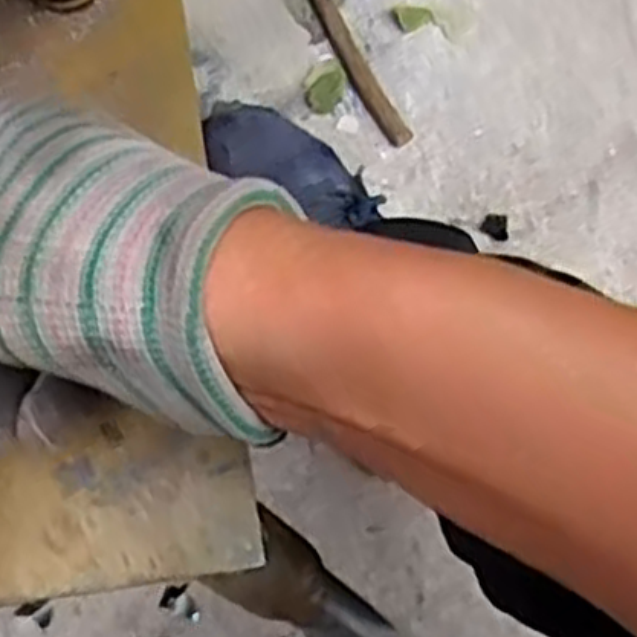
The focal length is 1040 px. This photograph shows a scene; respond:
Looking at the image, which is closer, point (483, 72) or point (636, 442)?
point (636, 442)

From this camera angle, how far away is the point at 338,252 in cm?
22.9

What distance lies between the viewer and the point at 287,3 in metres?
0.816

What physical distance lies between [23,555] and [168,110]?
0.152 metres

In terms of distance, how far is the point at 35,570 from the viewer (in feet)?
1.025

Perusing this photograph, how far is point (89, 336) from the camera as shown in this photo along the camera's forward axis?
0.230m

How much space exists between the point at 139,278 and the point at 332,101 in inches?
23.33

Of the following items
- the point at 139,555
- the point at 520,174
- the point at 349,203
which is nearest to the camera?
the point at 139,555

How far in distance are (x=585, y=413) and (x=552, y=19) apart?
2.229 ft

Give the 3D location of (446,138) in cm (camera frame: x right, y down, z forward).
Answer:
(9.7, -13.7, 79.9)

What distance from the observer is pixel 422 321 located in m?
0.223

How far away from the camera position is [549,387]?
222mm

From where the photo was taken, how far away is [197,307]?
0.728ft

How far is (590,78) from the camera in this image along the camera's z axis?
823 millimetres

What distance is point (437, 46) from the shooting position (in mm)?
819

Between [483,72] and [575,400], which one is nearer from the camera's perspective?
[575,400]

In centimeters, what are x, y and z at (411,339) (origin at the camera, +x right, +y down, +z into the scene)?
(2.0, 0.4, 22.4)

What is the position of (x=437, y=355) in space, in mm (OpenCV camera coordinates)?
(25, 8, 224)

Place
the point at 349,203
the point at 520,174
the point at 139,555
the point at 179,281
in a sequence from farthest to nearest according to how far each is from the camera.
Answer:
the point at 520,174 > the point at 349,203 > the point at 139,555 > the point at 179,281

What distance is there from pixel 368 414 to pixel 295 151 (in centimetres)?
49.8

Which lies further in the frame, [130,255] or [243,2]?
[243,2]
